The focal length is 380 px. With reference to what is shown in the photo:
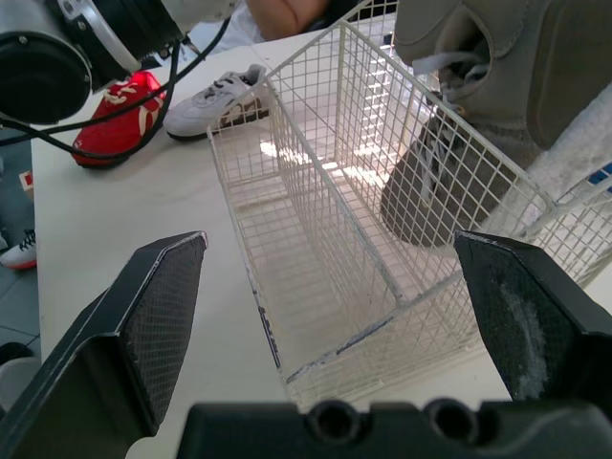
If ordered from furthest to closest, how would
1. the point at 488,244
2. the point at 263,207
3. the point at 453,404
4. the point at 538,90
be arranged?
the point at 263,207 > the point at 538,90 > the point at 488,244 > the point at 453,404

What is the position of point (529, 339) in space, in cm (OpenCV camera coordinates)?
(4.2, 2.0, 6.8)

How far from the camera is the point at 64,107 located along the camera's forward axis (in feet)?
0.83

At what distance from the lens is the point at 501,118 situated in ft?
0.56

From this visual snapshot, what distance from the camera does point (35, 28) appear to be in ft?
0.74

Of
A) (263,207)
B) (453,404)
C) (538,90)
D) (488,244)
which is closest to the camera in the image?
(453,404)

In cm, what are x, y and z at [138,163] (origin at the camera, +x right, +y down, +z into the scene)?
(-21.2, -8.5, 47.9)

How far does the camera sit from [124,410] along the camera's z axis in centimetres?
6.4

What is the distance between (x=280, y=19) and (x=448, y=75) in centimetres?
84.0

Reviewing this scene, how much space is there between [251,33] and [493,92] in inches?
35.91

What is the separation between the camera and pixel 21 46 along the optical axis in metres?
0.22

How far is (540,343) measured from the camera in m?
0.07

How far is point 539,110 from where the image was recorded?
15.4 centimetres

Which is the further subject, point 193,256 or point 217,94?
point 217,94

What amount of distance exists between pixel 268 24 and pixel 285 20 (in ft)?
0.14

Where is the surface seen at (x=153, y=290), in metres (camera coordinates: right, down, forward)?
(-0.028, 0.011, 0.069)

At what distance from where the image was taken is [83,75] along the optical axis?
0.25m

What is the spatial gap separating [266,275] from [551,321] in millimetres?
309

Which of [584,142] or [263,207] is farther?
[263,207]

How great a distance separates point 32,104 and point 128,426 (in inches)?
10.21

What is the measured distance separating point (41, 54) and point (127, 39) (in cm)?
5.3

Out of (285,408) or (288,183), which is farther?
(288,183)

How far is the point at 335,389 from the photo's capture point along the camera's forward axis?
0.28 m
